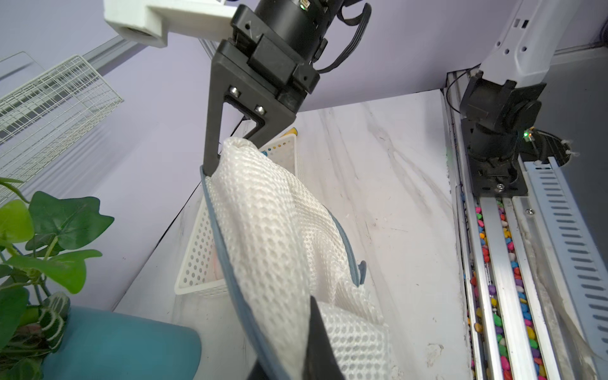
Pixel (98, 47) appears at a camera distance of 48 centimeters.
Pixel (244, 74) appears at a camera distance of 14 centimeters.
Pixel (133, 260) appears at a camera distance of 56 centimeters.
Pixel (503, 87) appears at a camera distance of 30 centimeters.
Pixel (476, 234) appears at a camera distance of 35 centimeters.
